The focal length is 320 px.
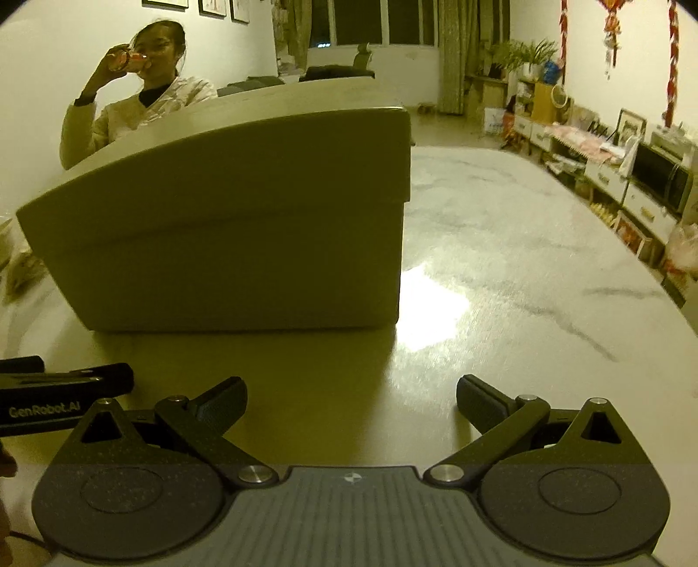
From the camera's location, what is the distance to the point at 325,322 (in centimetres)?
17.8

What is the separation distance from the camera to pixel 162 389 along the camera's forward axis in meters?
0.15

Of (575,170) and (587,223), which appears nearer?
(587,223)

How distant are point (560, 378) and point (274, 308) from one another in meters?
0.16

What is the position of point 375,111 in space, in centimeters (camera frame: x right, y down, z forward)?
(0.7, -6.7, 9.9)

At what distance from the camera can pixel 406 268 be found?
227 mm

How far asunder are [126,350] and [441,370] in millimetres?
195

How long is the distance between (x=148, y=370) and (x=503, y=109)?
395.5 cm

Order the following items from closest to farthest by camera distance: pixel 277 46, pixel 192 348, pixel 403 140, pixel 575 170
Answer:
pixel 403 140, pixel 192 348, pixel 575 170, pixel 277 46

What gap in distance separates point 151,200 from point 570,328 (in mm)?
248

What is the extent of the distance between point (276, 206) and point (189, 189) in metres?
0.04

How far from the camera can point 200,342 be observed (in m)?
0.18

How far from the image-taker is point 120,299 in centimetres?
16.6

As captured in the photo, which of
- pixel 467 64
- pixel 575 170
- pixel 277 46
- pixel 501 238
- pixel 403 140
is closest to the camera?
pixel 403 140

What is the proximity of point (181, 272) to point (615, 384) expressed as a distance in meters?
0.25

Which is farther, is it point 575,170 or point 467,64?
point 467,64

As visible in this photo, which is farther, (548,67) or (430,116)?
(430,116)

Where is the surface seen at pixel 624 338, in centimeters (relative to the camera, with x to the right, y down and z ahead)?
(18.1, 2.3, 16.3)

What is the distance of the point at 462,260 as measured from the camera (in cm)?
23.0

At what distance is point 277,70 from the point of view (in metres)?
2.88

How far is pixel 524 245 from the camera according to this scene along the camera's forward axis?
241mm

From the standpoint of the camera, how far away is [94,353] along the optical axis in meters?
0.17

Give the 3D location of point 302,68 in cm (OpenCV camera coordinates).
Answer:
(-69.4, -312.3, 346.9)
